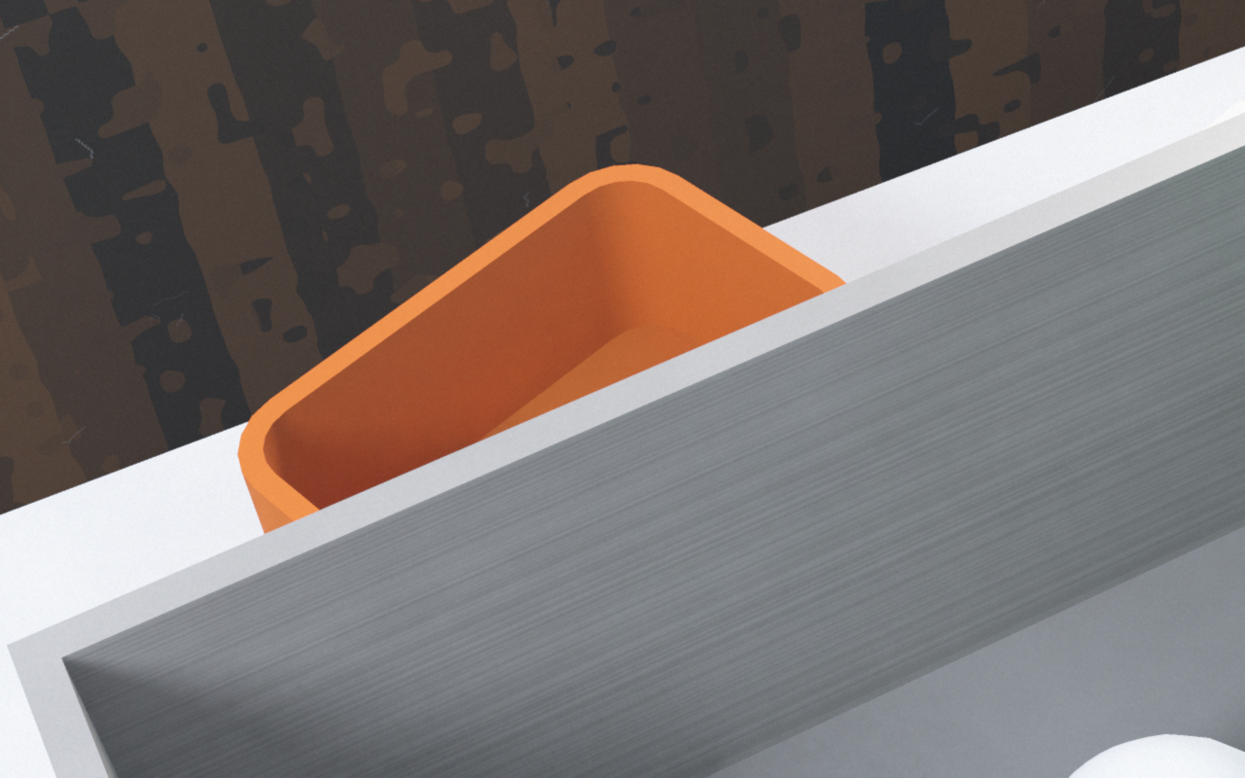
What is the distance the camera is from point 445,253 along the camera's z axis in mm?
946

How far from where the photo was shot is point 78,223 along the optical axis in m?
0.877

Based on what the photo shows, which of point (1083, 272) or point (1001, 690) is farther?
point (1001, 690)

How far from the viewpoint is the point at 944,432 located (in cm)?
53.2

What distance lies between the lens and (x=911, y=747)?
57.1cm

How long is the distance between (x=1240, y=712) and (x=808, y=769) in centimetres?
9.2

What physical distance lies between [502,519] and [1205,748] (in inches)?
5.46

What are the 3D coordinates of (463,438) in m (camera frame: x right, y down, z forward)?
(-0.039, 0.012, 0.646)

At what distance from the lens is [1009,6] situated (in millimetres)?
968

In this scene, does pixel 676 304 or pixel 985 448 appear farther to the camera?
pixel 676 304

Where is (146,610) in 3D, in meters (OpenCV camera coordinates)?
(-0.084, 0.039, 0.473)

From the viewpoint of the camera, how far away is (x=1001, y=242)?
1.660 feet

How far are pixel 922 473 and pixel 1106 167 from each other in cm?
18.3

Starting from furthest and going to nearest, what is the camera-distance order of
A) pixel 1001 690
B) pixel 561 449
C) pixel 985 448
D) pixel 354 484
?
pixel 354 484, pixel 1001 690, pixel 985 448, pixel 561 449

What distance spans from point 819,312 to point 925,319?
2.2cm

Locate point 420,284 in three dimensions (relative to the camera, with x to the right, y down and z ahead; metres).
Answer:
(-0.072, -0.037, 0.951)

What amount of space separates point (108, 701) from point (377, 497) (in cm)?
6.1

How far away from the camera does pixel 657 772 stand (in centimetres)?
56.5

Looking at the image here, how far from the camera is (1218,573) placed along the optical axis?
592 mm

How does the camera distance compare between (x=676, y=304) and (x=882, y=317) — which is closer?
(x=882, y=317)

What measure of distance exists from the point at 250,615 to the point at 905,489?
0.139m

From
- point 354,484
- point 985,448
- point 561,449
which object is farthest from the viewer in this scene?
point 354,484

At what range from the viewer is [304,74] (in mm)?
872
